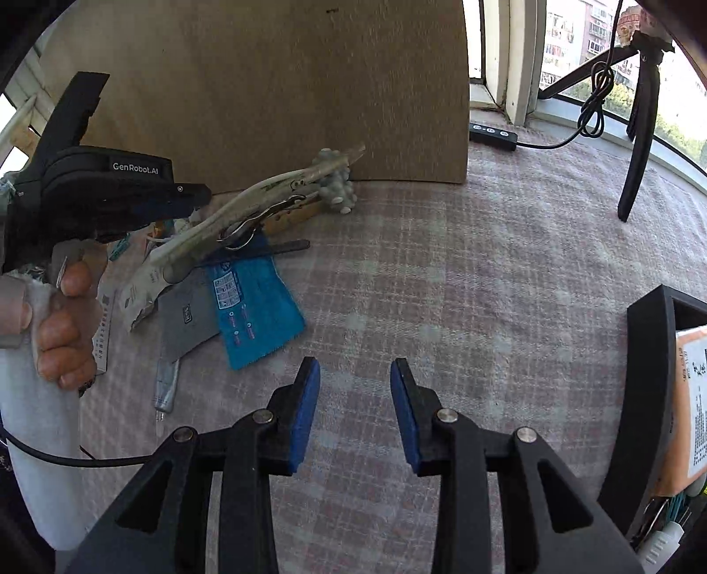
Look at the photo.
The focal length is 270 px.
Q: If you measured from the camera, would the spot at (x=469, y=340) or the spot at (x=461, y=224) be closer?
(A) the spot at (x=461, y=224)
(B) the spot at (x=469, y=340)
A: B
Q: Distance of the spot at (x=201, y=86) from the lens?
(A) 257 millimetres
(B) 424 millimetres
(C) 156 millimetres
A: C
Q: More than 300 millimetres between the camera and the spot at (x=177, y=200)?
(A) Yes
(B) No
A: B
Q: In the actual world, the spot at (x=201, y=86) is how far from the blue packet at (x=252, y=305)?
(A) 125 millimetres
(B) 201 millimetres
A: B
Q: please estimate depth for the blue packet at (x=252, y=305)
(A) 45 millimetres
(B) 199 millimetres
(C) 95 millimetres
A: B
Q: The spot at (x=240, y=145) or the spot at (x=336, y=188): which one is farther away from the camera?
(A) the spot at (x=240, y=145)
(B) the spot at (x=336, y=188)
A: A
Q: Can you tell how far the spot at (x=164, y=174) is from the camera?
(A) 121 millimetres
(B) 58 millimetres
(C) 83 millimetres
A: A
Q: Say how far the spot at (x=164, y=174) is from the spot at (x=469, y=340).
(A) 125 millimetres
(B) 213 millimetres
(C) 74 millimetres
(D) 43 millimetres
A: B
